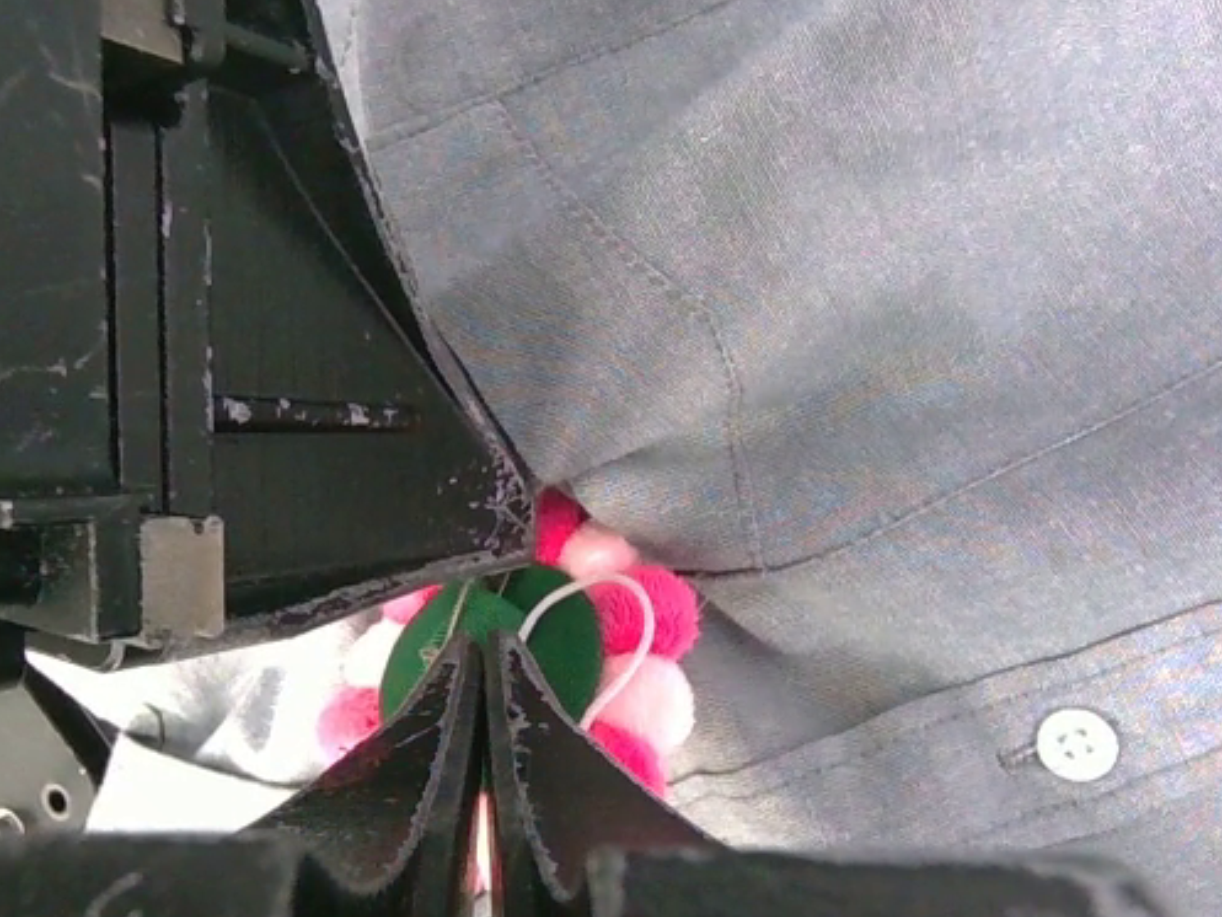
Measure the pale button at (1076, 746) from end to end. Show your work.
Real size: about 1.2 cm
Edges: (1061, 778), (1093, 714)
Size in the image = sqrt((1093 - 1061)^2 + (778 - 714)^2) = 72 px
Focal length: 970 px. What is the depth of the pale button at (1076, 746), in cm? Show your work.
Depth = focal length * real size / size in the image = 970 * 1.2 / 72 = 16.2 cm
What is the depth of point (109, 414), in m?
0.076
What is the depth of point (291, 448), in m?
0.117
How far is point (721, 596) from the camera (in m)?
0.173
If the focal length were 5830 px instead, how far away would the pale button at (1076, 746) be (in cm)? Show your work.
Depth = focal length * real size / size in the image = 5830 * 1.2 / 72 = 97.2 cm
